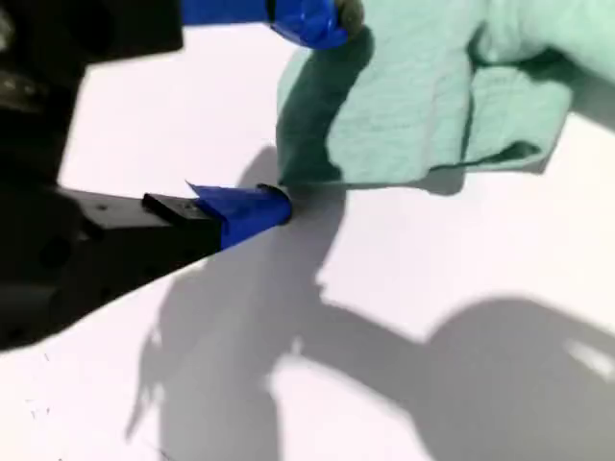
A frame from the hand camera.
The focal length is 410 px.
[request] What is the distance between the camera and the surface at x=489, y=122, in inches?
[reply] Approx. 3 inches.
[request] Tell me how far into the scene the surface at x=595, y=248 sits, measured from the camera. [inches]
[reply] Approx. 3 inches.
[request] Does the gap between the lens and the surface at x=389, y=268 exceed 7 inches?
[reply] No.
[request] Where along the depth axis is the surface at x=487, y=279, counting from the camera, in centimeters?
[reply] Approx. 9 centimeters.
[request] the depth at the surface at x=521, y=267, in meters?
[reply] Approx. 0.08 meters.
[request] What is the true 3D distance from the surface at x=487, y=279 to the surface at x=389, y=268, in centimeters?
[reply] Approx. 2 centimeters.
